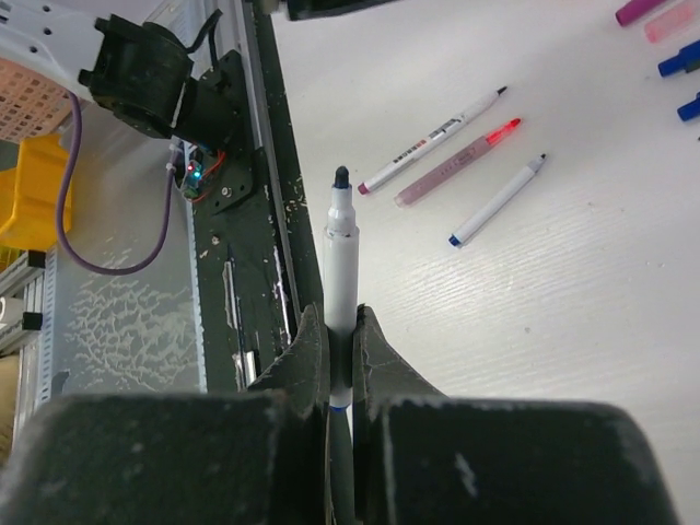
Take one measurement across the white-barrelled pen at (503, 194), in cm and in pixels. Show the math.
Real span: about 8.5 cm
Endpoints: (452, 245), (545, 154)
Apparent span = sqrt((545 - 452)^2 + (245 - 154)^2) = 130 px
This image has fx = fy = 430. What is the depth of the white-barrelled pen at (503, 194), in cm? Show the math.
Depth = focal length * real span / apparent span = 430 * 8.5 / 130 = 28.1 cm
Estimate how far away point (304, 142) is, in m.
0.42
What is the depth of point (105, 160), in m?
0.66
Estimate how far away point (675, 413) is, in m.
0.22
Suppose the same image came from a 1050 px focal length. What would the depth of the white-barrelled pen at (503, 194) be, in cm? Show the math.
Depth = focal length * real span / apparent span = 1050 * 8.5 / 130 = 68.7 cm
